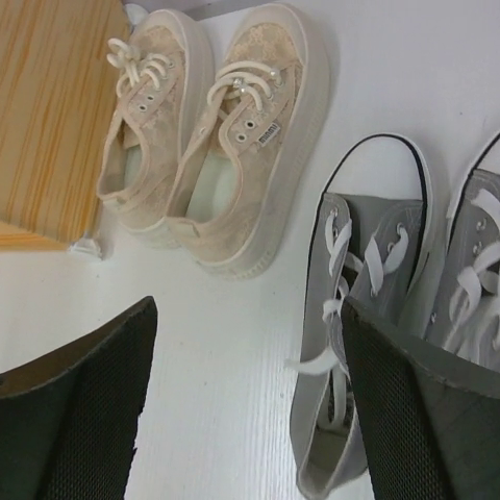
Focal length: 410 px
1. Please say distance from gripper finger tip until the grey shoe at <373, 228>.
Something like 15.2 cm.
